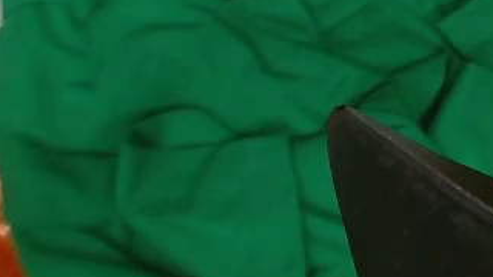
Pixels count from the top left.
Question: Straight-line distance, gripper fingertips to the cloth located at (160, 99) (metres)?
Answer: 0.110 m.

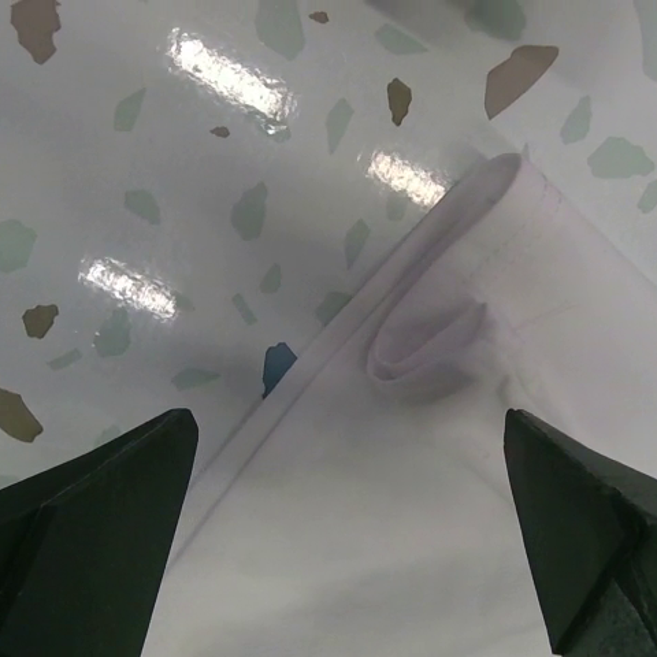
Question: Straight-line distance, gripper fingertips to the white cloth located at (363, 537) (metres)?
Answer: 0.068 m.

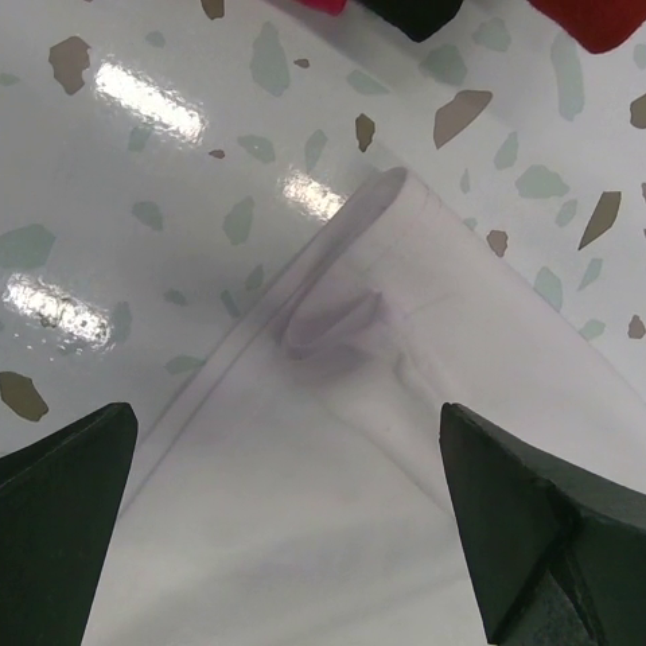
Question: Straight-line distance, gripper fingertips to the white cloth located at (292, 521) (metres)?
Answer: 0.089 m.

